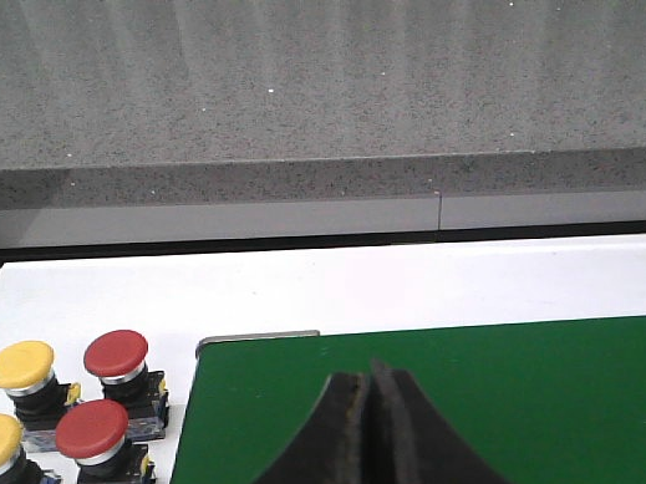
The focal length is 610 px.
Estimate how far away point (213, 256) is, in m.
0.579
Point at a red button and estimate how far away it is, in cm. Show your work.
Location: (117, 351)
Edges: (85, 353), (146, 353)
Span in pixels = 146 - 85 = 61 px
Real span ≈ 3.7 cm
Distance = focal length · real span / span in pixels = 610 · 3.7 / 61 = 37.0 cm
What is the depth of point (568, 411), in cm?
34.5
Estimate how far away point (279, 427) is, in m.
0.342
